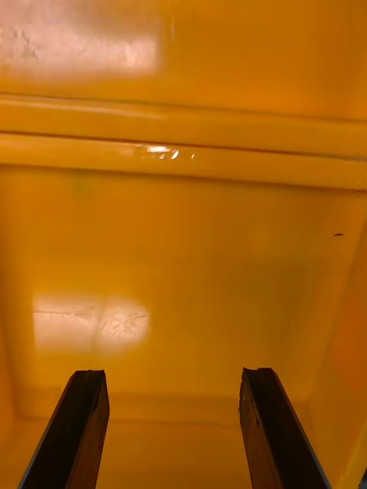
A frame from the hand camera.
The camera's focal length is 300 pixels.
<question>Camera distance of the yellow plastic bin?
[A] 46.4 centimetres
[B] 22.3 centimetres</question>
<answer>[B] 22.3 centimetres</answer>
